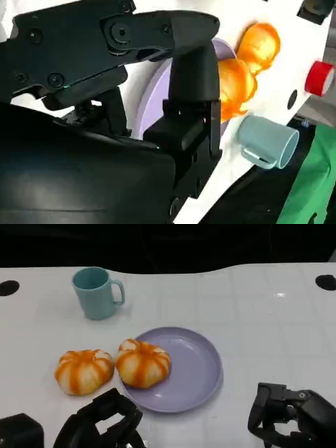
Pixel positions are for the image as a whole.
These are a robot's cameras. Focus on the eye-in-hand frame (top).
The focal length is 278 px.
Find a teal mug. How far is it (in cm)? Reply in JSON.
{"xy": [267, 141], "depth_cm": 49.1}
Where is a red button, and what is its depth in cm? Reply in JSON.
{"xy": [319, 77], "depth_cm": 73.5}
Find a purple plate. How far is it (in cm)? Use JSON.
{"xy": [145, 106], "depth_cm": 28.0}
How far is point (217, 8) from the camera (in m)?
0.350
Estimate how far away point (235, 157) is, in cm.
56.7
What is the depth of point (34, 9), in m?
0.193
